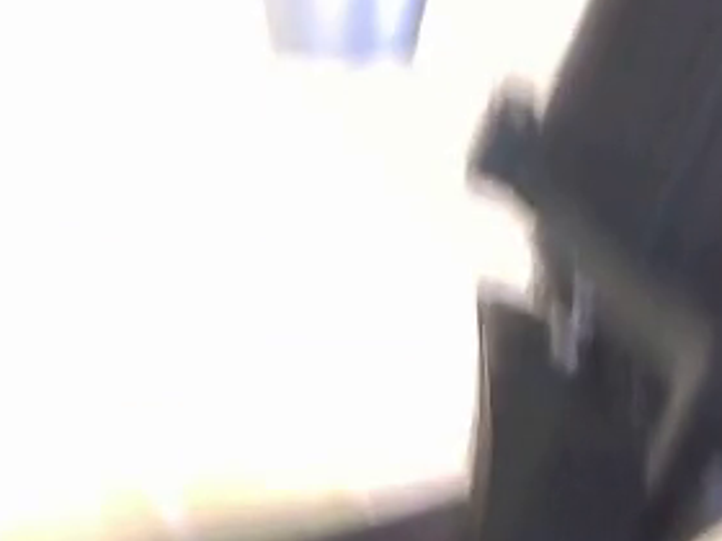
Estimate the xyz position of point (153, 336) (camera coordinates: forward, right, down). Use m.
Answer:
(0.372, -0.050, 0.016)

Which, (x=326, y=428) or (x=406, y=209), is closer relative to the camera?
(x=326, y=428)

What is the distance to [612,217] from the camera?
9.09 inches

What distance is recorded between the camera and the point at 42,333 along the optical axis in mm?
362

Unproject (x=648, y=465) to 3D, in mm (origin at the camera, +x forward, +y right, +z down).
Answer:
(246, 44, 30)

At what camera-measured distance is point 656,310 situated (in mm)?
230

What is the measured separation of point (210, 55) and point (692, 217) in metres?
0.242

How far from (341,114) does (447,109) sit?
0.033 m

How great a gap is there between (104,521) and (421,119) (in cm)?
16.8

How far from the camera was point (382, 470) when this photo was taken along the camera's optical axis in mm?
365

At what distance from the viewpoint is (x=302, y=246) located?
0.405m

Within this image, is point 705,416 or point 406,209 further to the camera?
point 406,209

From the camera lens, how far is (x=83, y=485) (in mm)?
339

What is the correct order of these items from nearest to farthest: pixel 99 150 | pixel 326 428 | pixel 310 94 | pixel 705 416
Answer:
1. pixel 705 416
2. pixel 326 428
3. pixel 99 150
4. pixel 310 94

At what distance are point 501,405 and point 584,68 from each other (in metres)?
0.057

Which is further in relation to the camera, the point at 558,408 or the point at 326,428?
the point at 326,428

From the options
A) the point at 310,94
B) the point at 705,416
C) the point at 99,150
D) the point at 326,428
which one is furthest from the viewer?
the point at 310,94

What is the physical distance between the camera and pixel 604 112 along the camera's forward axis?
0.233 metres

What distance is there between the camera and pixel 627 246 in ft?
0.751

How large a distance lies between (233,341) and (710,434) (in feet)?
0.543

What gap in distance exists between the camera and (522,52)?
0.483 meters

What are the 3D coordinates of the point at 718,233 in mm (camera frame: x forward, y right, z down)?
(223, 49, -5)

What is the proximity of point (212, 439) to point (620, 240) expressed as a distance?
0.498 ft
